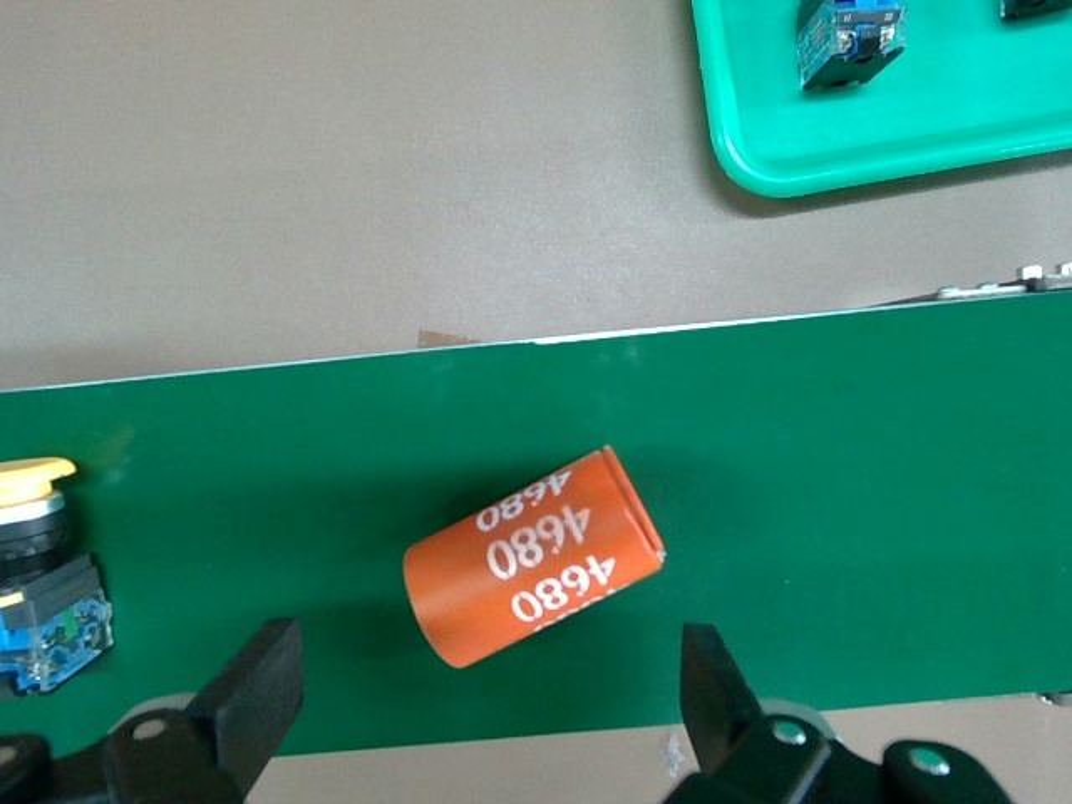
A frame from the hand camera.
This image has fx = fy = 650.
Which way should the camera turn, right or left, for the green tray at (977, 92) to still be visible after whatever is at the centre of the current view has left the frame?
Right

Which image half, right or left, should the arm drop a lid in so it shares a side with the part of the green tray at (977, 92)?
Right

